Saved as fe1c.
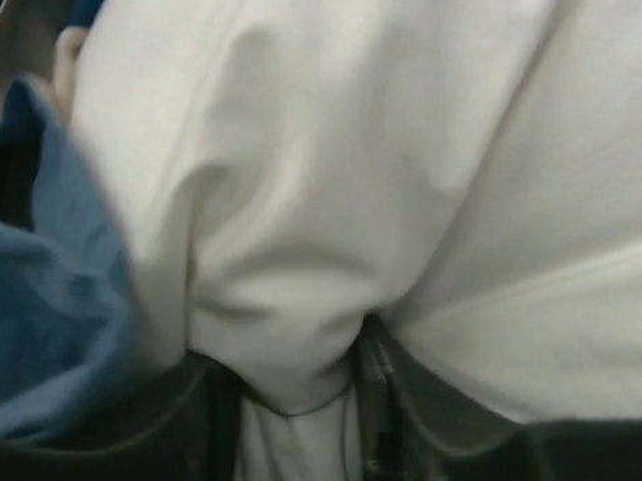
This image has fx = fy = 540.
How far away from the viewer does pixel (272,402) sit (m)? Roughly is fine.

0.11

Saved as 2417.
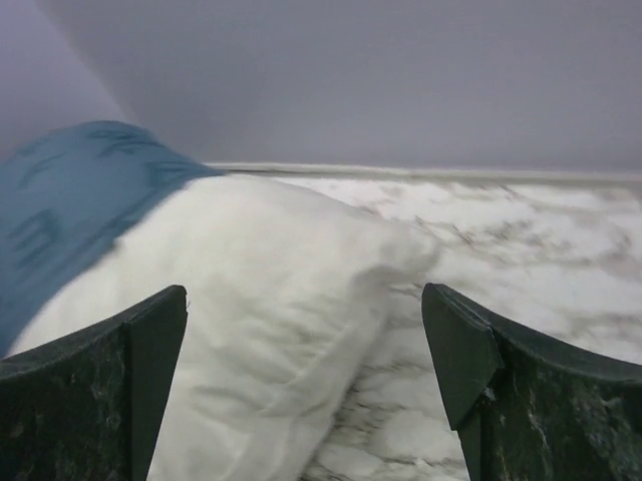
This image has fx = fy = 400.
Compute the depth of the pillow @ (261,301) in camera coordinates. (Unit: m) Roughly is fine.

0.26

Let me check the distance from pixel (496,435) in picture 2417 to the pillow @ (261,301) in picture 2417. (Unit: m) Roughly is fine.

0.19

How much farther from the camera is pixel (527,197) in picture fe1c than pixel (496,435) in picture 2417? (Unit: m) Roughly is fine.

0.03

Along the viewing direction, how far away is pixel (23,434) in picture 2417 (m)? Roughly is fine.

0.07

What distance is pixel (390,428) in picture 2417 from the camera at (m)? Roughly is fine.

0.38

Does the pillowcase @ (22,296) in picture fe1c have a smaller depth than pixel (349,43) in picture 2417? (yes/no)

Yes

